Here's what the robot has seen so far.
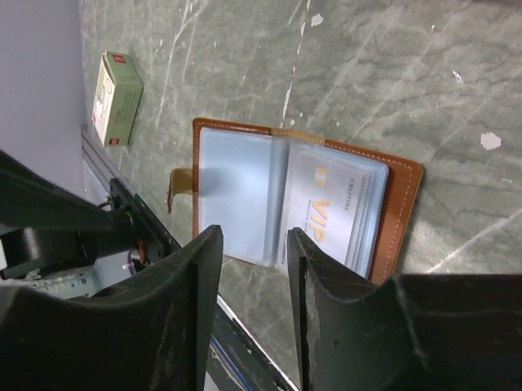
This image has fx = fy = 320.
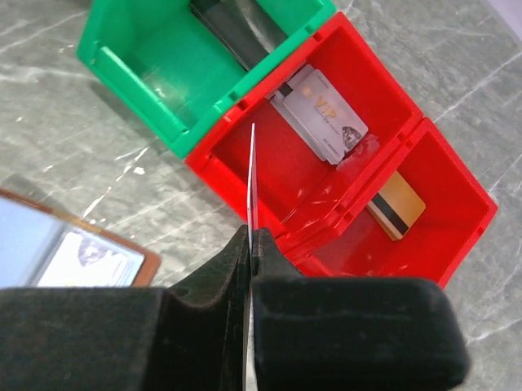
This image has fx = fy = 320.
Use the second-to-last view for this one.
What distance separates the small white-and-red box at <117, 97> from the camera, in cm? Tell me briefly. Estimated at 37.1 centimeters.
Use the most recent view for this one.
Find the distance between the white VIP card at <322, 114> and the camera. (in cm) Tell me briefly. Depth: 33.1 centimeters.
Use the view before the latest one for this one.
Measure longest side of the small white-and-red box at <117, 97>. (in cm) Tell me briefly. around 12.2 centimeters
